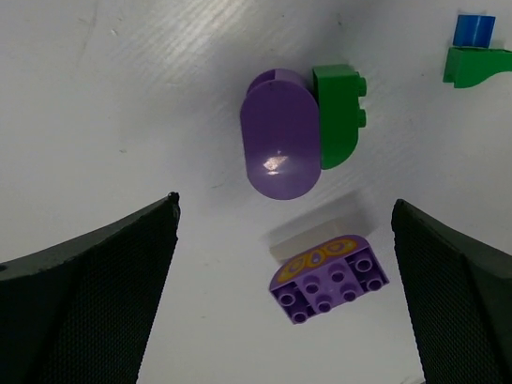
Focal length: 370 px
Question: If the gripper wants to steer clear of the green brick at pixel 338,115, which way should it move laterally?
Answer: Left

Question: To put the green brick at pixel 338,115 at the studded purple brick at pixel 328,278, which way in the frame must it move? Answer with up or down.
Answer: Down

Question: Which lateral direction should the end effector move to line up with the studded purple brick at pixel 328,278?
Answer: Right

